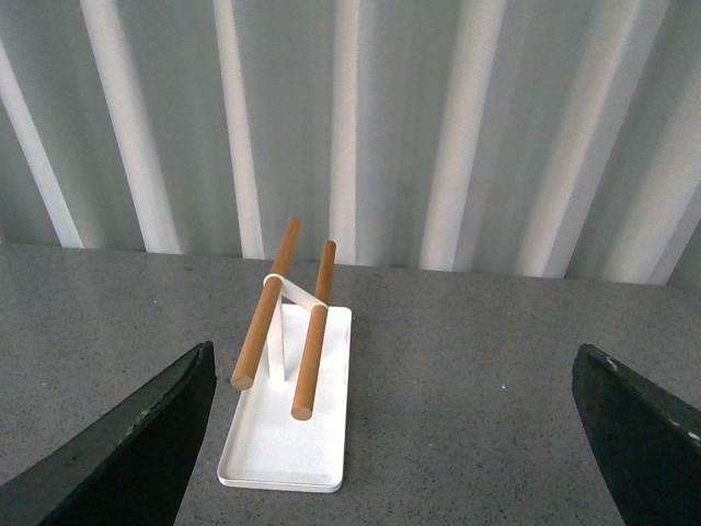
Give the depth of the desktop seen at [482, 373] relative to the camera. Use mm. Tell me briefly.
Its depth is about 495 mm.
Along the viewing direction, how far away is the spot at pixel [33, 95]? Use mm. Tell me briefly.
Somewhere near 564 mm.
